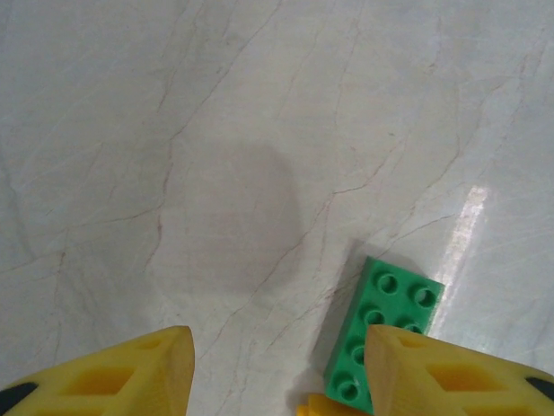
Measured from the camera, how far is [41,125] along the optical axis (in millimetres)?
185

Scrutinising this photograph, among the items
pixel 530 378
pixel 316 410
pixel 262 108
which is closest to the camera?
pixel 530 378

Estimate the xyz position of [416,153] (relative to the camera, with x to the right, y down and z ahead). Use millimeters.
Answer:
(67, -26, 170)

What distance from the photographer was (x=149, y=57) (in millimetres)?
182

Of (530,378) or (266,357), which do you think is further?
(266,357)

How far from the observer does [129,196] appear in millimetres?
180

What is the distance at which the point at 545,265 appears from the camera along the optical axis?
0.537ft

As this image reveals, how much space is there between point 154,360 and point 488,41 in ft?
0.642

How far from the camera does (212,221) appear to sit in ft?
0.580

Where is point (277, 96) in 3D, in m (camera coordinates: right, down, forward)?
(0.000, -0.056, 0.177)

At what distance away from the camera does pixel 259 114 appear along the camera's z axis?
177 mm

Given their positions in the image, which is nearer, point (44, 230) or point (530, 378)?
point (530, 378)

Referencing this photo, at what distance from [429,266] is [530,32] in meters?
0.122

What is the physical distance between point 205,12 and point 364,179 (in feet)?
0.387

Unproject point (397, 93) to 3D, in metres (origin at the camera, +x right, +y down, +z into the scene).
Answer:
(0.059, -0.056, 0.172)

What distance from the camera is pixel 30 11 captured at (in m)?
0.188

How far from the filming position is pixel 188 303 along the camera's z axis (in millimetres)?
176

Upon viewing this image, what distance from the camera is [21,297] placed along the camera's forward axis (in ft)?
0.600

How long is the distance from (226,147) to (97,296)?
0.101 m

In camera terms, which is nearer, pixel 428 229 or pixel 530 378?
pixel 530 378

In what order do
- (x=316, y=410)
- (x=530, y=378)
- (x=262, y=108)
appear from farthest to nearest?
(x=262, y=108) → (x=316, y=410) → (x=530, y=378)

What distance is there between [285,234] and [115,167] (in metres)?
0.095

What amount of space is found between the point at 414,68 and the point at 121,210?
16.3 centimetres
